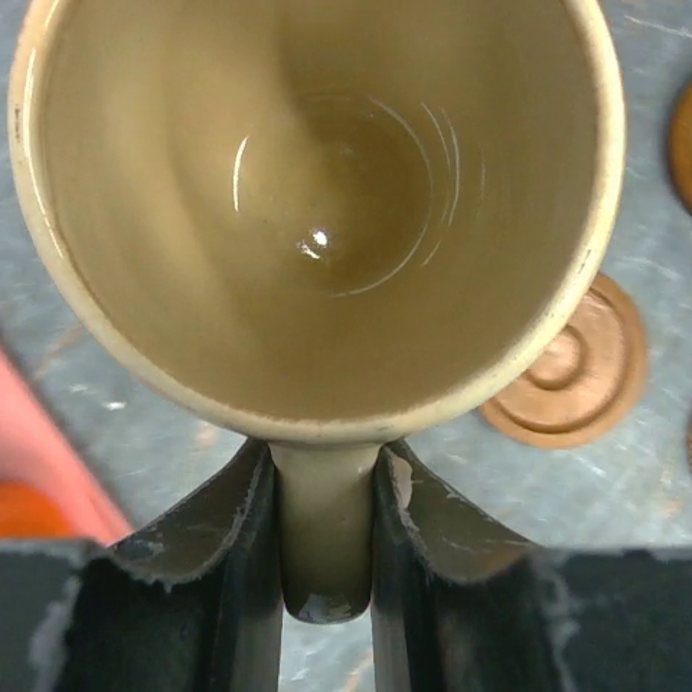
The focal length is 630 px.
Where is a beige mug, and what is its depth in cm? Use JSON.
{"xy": [317, 173], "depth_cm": 14.1}
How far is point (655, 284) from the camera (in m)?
0.37
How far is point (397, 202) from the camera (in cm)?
14.1
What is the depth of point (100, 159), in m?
0.10
